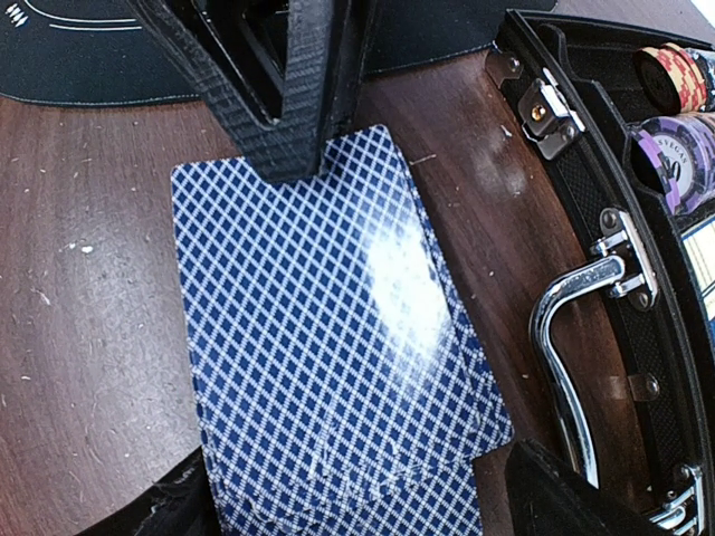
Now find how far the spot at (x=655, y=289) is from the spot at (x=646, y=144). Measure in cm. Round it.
roughly 5 cm
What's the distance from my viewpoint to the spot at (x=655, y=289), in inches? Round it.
roughly 4 in
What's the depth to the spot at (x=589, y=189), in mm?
roughly 114 mm
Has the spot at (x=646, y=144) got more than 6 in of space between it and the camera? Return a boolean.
false
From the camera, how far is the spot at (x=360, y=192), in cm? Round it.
roughly 10 cm
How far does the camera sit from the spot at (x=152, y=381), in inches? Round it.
roughly 4 in
